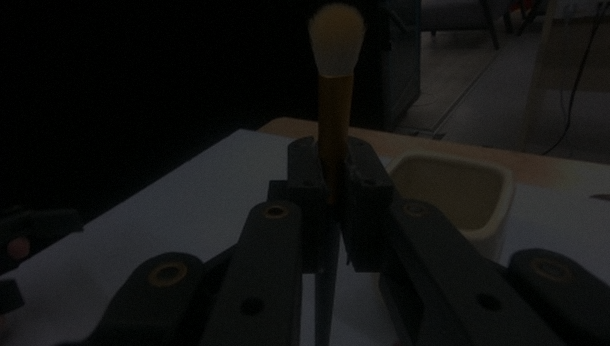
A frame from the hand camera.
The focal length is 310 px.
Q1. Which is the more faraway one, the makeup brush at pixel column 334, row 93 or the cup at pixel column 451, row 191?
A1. The cup.

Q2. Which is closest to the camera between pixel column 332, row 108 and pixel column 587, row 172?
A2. Pixel column 332, row 108.

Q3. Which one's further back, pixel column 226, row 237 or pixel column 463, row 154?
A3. Pixel column 463, row 154.

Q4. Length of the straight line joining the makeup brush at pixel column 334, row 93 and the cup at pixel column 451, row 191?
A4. 7.2 inches.

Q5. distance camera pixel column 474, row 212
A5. 9.4 inches.

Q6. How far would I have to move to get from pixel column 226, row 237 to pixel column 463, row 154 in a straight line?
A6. 13.6 inches.

